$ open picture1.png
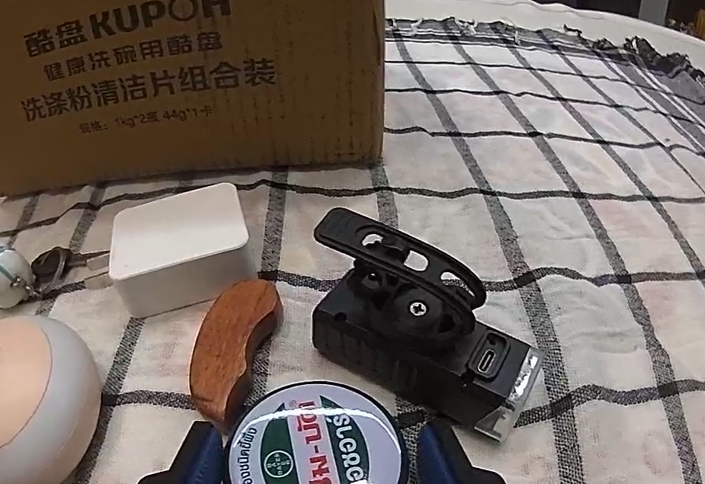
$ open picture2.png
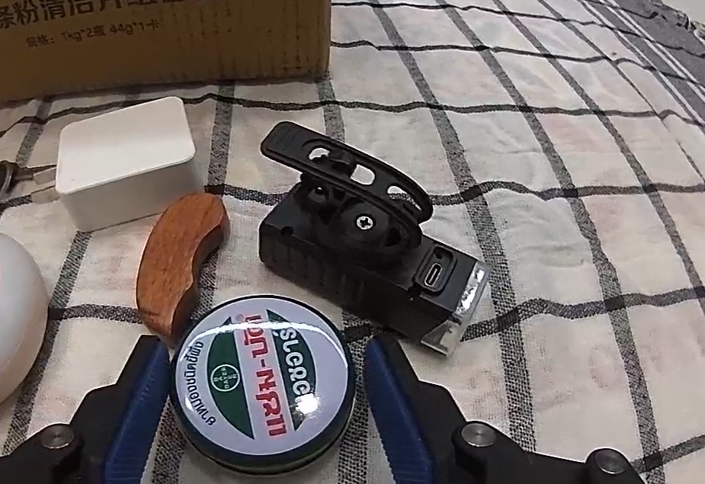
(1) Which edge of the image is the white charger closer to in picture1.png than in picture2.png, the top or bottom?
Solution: Bottom
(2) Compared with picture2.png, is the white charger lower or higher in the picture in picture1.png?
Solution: Lower
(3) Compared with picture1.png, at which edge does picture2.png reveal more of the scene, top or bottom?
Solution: Bottom
